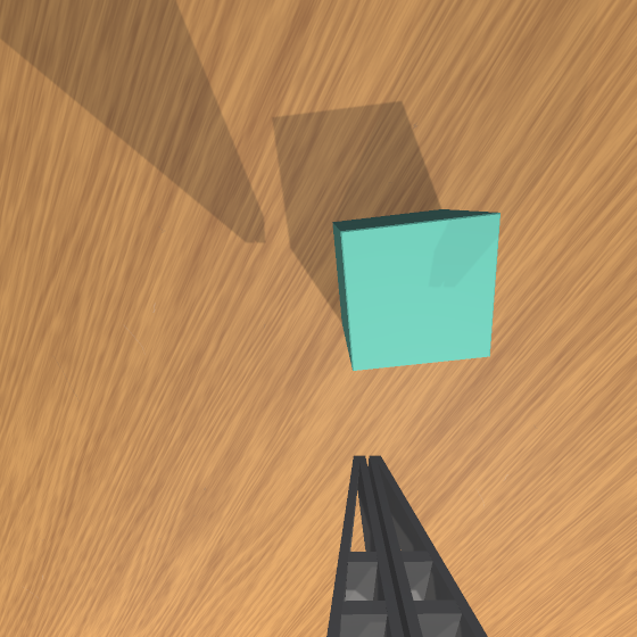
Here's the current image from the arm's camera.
**Question:** What's the depth of the cube at [416, 286] in this frame? Answer in a sentence.
**Answer:** The range from the camera to the cube at [416, 286] is 9.3 centimetres.

**Question:** Does pixel [223, 589] appear closer to the camera than pixel [507, 198] in this picture? Reply YES or NO.
**Answer:** NO

**Question:** Camera-to-pixel [621, 256] range? Answer in a sentence.
**Answer:** As far as I can tell, pixel [621, 256] is 13.4 centimetres from the camera.

**Question:** How far into the scene is pixel [539, 338], counting from the camera? Tell me briefly.
**Answer:** In camera coordinates, pixel [539, 338] has a depth of 14.6 centimetres.

**Question:** At what distance from the camera does pixel [412, 146] appear? Tell me briefly.
**Answer:** The camera sees pixel [412, 146] at a depth of 11.9 centimetres.

